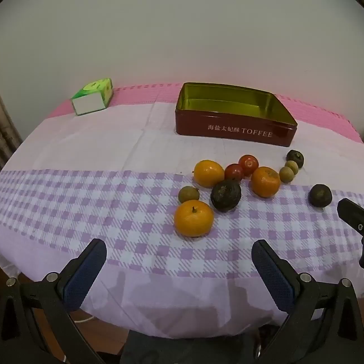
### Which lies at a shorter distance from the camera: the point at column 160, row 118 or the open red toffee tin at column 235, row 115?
The open red toffee tin at column 235, row 115.

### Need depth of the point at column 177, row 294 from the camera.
14cm.

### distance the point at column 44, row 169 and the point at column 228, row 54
57cm.

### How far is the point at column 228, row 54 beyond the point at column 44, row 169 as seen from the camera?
15cm.

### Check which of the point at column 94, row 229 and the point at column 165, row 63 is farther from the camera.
The point at column 165, row 63.

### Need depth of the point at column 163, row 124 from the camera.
33cm.

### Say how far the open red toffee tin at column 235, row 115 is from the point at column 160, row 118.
16cm.

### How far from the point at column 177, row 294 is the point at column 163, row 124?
30cm.

